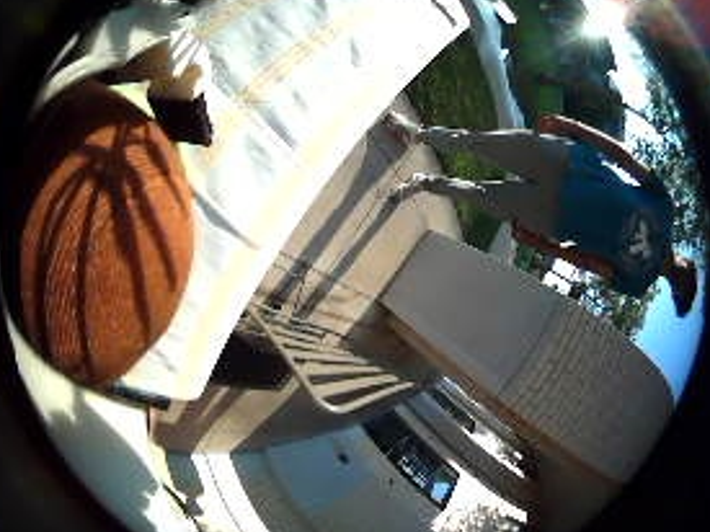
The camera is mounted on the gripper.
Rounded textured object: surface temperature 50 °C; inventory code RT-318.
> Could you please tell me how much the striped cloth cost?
I can't tell from the photo how much the cloth cost.
> How far from the camera would you say the spot at pixel (445, 220) is? No need to be exact.
Roughly 178 centimetres.
> Tell me the distance from the viewpoint to the spot at pixel (370, 357). No need to be exact.
Roughly 215 centimetres.
> Depth estimate for the spot at pixel (223, 326), please. No need to be exact.
Roughly 15 centimetres.
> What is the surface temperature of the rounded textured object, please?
50 °C
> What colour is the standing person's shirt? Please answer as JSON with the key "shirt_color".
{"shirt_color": "blue"}
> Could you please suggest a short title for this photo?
Sunny outdoor table scene
> If I'm looking through this camera, how far away is the spot at pixel (357, 182)? No need to be exact.
Roughly 101 centimetres.
